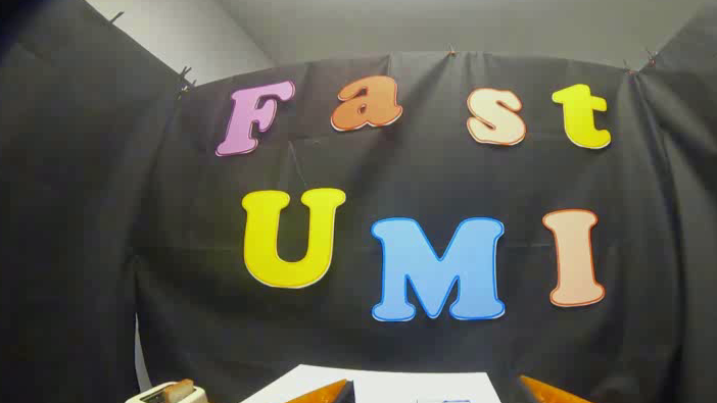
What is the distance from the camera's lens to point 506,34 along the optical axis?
1997 mm

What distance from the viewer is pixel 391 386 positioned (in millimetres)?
484

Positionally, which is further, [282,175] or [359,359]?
[282,175]

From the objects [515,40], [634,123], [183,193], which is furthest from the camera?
[515,40]

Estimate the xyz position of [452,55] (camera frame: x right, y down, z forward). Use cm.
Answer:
(30.3, -62.6, 108.6)

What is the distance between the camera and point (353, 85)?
1095mm

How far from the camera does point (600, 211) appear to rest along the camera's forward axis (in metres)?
0.751

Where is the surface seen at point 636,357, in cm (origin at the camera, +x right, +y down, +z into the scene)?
(69.0, 43.9, 53.4)

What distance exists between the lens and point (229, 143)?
3.617 feet

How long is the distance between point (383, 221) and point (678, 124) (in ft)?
3.168

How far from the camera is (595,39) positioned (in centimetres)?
171.3

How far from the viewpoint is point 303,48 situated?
2.544 meters

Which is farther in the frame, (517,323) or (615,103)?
(615,103)

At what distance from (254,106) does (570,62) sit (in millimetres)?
1178

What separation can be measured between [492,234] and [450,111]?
18.05 inches

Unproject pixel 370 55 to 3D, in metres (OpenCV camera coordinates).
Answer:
(0.011, -0.636, 1.160)

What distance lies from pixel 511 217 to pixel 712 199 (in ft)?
1.936

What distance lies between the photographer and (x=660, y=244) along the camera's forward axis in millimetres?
611

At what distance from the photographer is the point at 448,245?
81.4 centimetres

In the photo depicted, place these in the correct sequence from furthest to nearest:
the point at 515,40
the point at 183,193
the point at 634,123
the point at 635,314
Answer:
1. the point at 515,40
2. the point at 183,193
3. the point at 634,123
4. the point at 635,314

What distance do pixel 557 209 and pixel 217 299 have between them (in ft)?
3.321

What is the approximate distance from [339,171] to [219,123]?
1.849 feet

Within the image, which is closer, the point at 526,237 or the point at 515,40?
the point at 526,237
